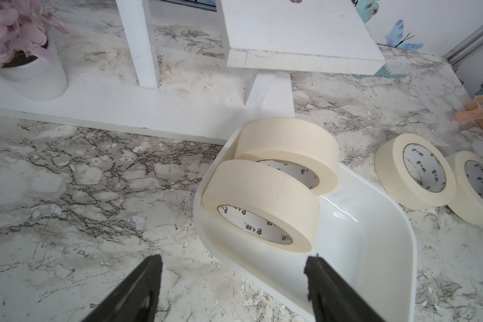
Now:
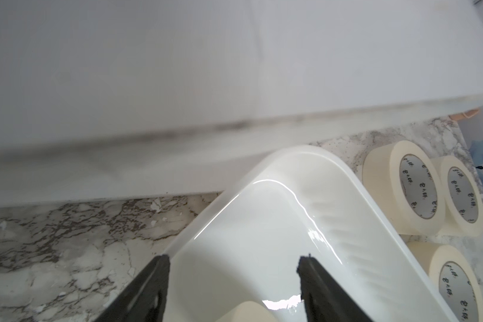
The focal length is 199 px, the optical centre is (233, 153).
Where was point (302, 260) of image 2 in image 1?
on the gripper
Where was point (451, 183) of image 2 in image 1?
[471, 176]
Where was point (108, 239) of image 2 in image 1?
[202, 160]
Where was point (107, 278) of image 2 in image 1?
[201, 178]
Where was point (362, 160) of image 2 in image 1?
[374, 149]
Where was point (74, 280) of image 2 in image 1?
[187, 175]
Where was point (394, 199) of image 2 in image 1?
[396, 170]
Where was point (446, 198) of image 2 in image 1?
[459, 182]
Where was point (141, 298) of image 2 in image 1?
on the gripper
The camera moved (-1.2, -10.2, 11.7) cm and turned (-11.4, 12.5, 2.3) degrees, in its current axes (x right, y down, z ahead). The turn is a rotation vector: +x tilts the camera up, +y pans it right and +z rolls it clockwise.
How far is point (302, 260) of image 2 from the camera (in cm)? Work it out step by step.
Match in image 1: it moves with the camera, so can't triangulate
Estimated depth ≈ 9.1 cm
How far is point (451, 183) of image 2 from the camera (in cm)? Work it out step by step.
Match in image 1: (471, 176)
Lens distortion: small
With the camera's turn undone = (471, 176) rotated by (11.4, -12.5, -2.3) degrees = (386, 129)
Parallax in x = 386 − 451 = -65 px
Pixels from centre = 386 − 233 = 153 px
Depth = (focal length × move right − pixels from centre × move ahead) ÷ parallax = (199 × (-1.2) − 153 × 11.7) ÷ (-65) = (-238.8 − 1790.1) ÷ (-65) = -2028.9 ÷ (-65) = 31.2 cm
